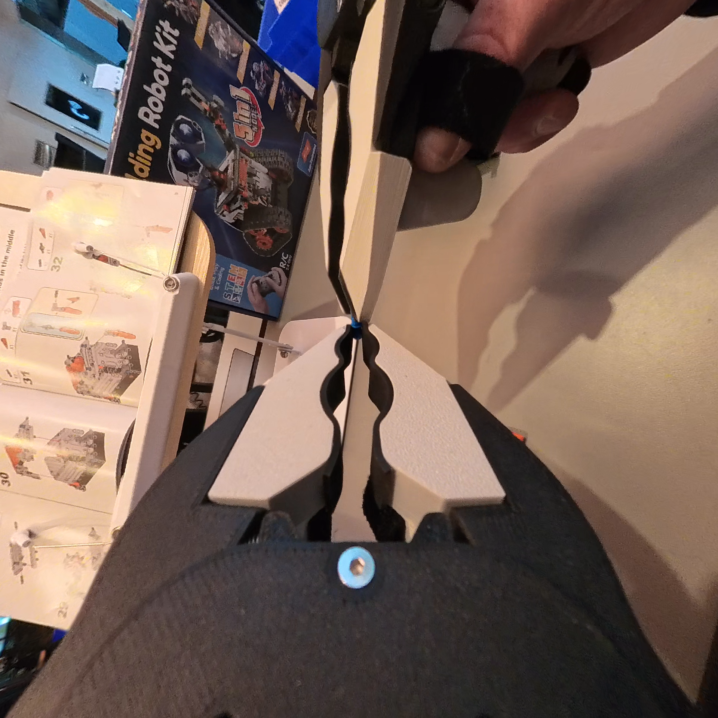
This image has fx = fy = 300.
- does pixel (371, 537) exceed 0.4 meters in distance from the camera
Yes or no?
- no
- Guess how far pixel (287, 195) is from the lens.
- 0.432 meters
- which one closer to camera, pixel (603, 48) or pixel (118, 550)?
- pixel (118, 550)
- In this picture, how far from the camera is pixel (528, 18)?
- 0.094 meters
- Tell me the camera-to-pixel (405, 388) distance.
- 0.094 meters
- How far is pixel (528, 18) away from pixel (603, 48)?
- 0.062 meters
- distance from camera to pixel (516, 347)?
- 0.213 meters
